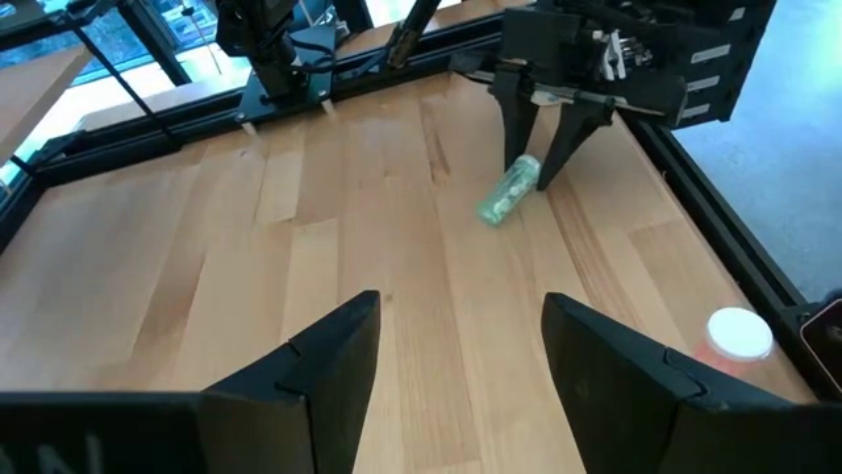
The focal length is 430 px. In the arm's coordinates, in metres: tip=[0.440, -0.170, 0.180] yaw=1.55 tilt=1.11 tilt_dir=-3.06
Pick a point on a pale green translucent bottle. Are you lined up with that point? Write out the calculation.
Pale green translucent bottle: pixel (519, 182)
Where the gripper would land if lowered vertically: below the picture
Offset right in the picture ≈ 0.038 m
Offset up in the picture ≈ 0.217 m
Picture right, in the arm's axes = (cos(yaw), sin(yaw)) = (cos(1.55), sin(1.55)) = (0.021, 1.000)
Picture up, in the arm's axes = (-sin(yaw), cos(yaw)) = (-1.000, 0.021)
Move = offset right × picture right + offset up × picture up = 0.038 × (0.021, 1.000) + 0.217 × (-1.000, 0.021) = (-0.216, 0.043) m
Goal = tip + move = (0.440, -0.170) + (-0.216, 0.043) = (0.224, -0.127) m
Length of the move = √((-0.216)² + 0.043²) = 0.220 m
Lined up (within 0.02 m)? 0.220 ≥ 0.02, so no
